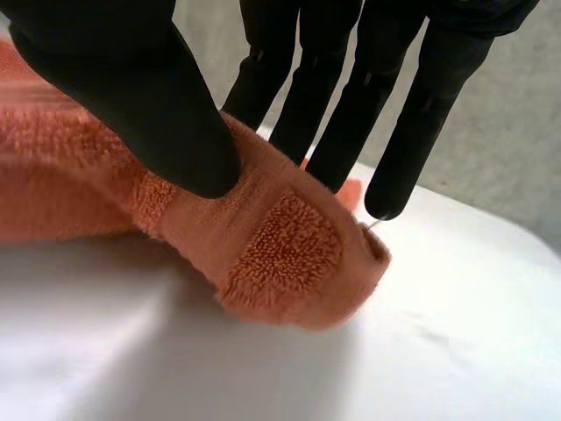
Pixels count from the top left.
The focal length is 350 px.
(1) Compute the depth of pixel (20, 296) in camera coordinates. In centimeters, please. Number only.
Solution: 15.3
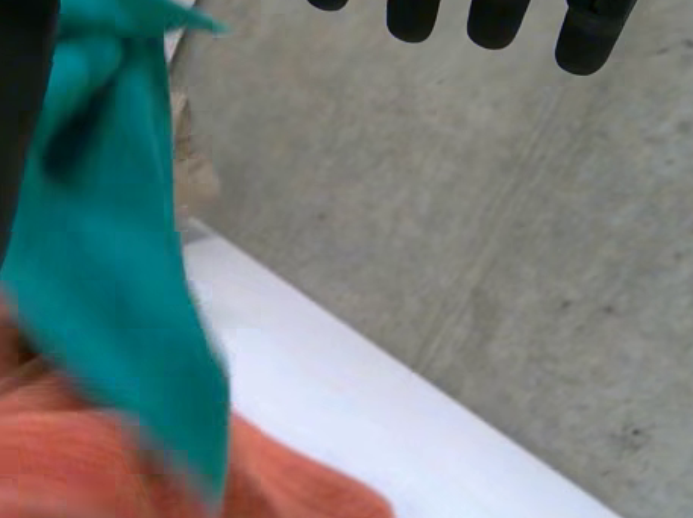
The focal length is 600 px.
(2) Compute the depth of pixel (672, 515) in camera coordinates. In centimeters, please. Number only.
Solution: 56.9
